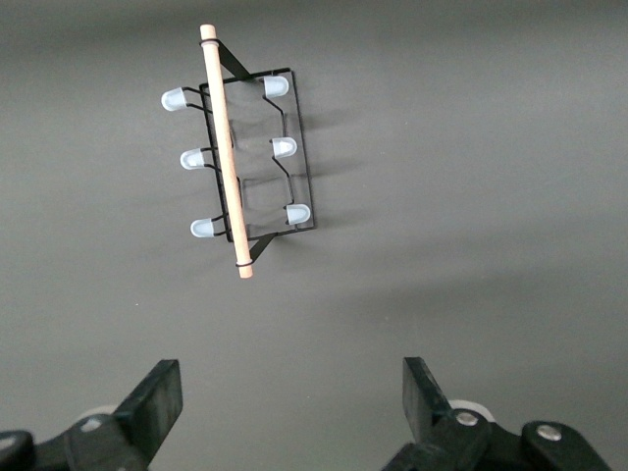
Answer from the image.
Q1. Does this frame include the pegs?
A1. yes

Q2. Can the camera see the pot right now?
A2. no

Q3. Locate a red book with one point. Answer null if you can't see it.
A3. null

